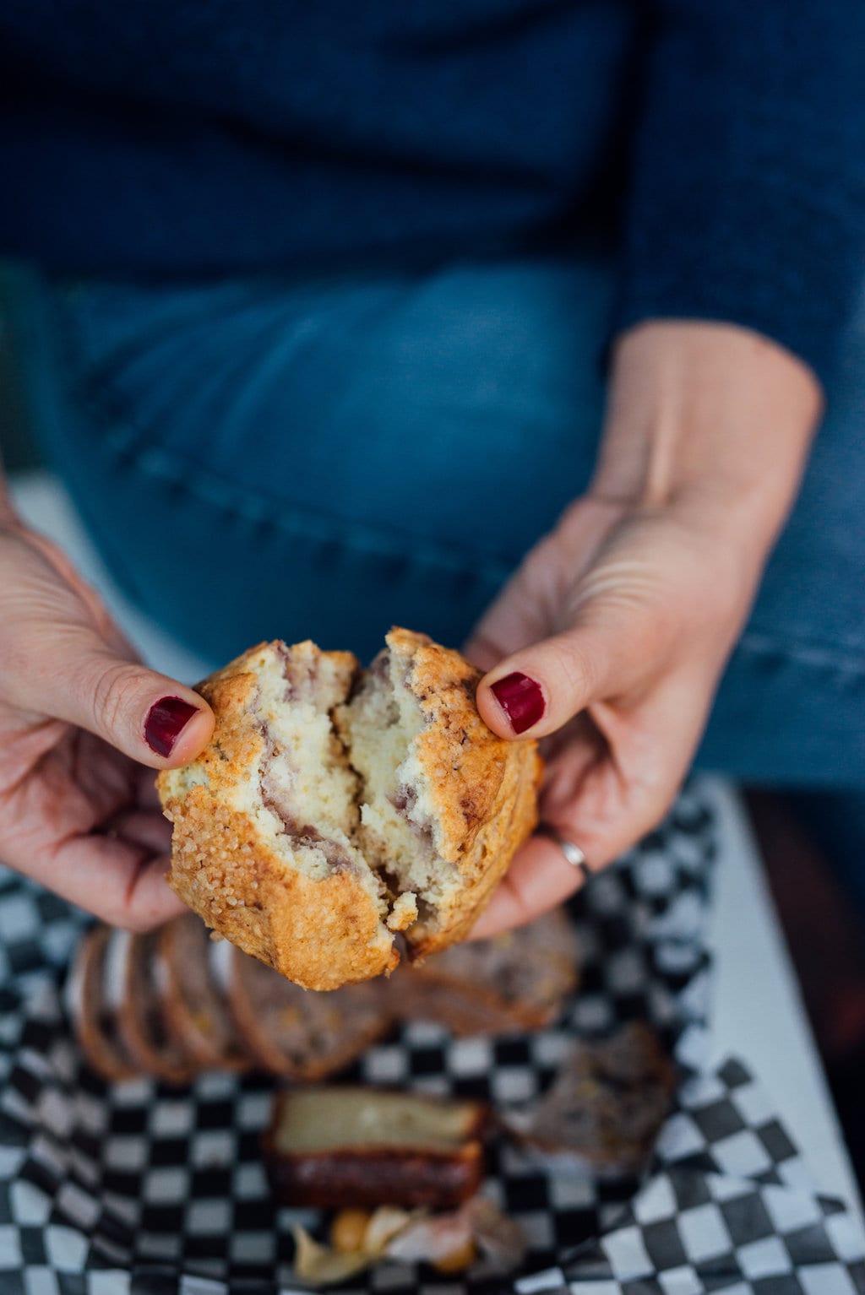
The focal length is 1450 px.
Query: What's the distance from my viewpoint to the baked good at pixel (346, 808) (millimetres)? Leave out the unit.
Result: 340
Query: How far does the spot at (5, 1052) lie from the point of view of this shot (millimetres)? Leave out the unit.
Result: 429
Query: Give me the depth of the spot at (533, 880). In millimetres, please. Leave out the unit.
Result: 391
